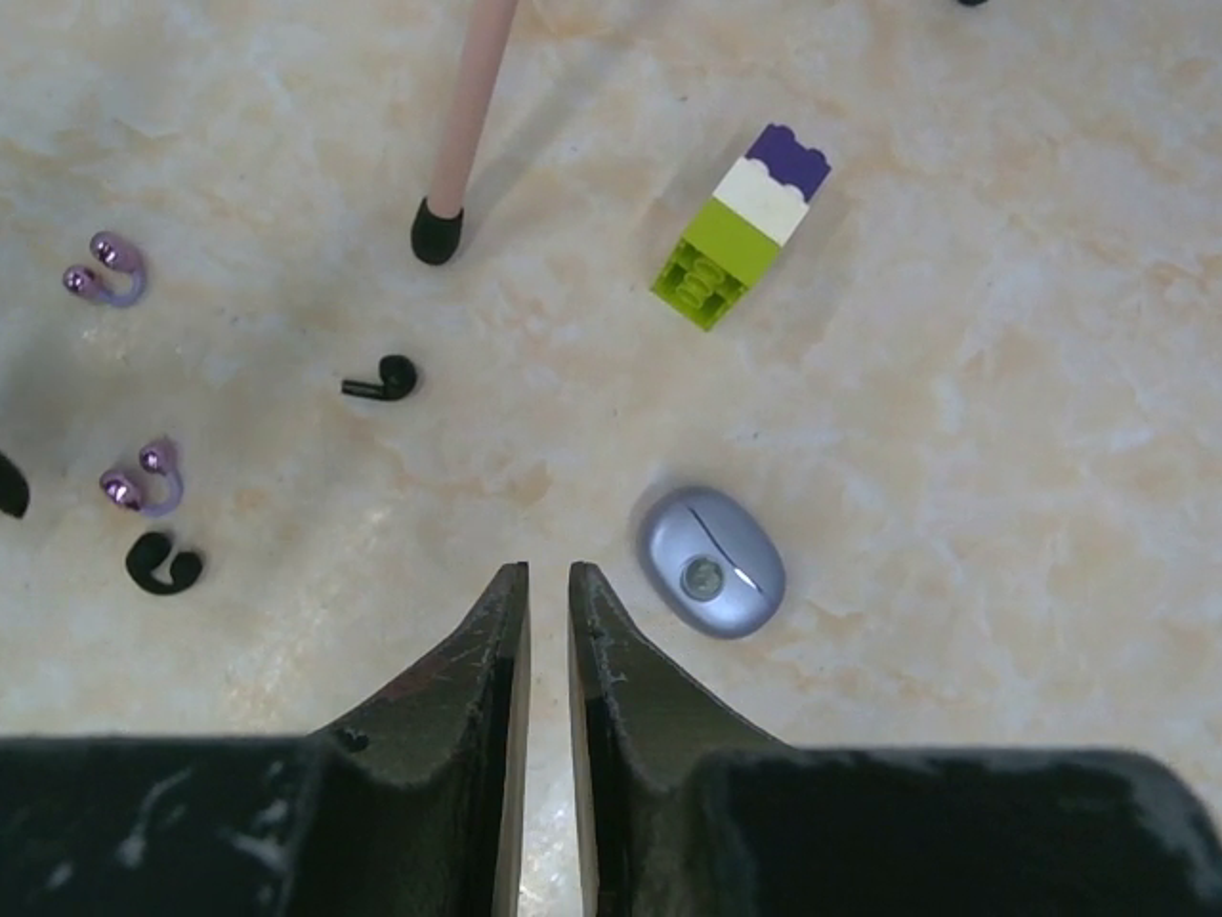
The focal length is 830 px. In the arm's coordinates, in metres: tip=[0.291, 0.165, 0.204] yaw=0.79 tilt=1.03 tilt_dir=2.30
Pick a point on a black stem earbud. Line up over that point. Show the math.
Black stem earbud: pixel (396, 367)
Spot straight below the gripper: (513, 586)
Error right in the image ≈ -0.049 m
Error up in the image ≈ 0.086 m
Image right, in the arm's axes = (cos(yaw), sin(yaw)) = (cos(0.79), sin(0.79)) = (0.704, 0.710)
Image up, in the arm's axes = (-sin(yaw), cos(yaw)) = (-0.710, 0.704)
Move = error right · image right + error up · image up = -0.049 · (0.704, 0.710) + 0.086 · (-0.710, 0.704) = (-0.096, 0.026) m
New position = tip + move = (0.291, 0.165) + (-0.096, 0.026) = (0.195, 0.191) m
Length of the move = √((-0.096)² + 0.026²) = 0.099 m
Lined up to begin with (within 0.02 m)? 0.099 ≥ 0.02, so no
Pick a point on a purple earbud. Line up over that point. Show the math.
Purple earbud: pixel (115, 249)
Spot straight below the gripper: (513, 586)
Error right in the image ≈ -0.159 m
Error up in the image ≈ 0.129 m
Image right, in the arm's axes = (cos(yaw), sin(yaw)) = (cos(0.79), sin(0.79)) = (0.704, 0.710)
Image up, in the arm's axes = (-sin(yaw), cos(yaw)) = (-0.710, 0.704)
Move = error right · image right + error up · image up = -0.159 · (0.704, 0.710) + 0.129 · (-0.710, 0.704) = (-0.204, -0.022) m
New position = tip + move = (0.291, 0.165) + (-0.204, -0.022) = (0.087, 0.143) m
Length of the move = √((-0.204)² + (-0.022)²) = 0.205 m
Lined up to begin with (within 0.02 m)? 0.205 ≥ 0.02, so no
